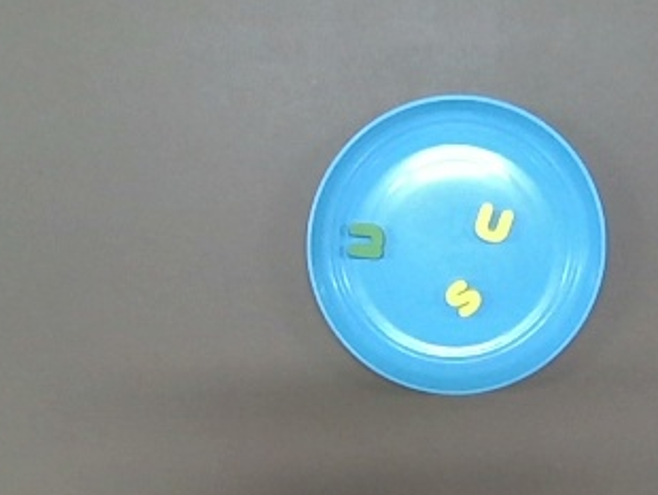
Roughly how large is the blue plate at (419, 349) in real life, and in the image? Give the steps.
Actual size ≈ 19.9 cm
Edges: (306, 246), (608, 246)
Apparent size = 608 - 306 = 302 px
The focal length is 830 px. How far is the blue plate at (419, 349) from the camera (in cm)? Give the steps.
Depth = focal length * actual size / apparent size = 830 * 19.9 / 302 = 54.7 cm
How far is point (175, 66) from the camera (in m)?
0.551
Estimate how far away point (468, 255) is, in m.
0.563
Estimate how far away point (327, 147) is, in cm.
55.9
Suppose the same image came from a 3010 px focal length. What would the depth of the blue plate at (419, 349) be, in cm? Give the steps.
Depth = focal length * actual size / apparent size = 3010 * 19.9 / 302 = 198.3 cm
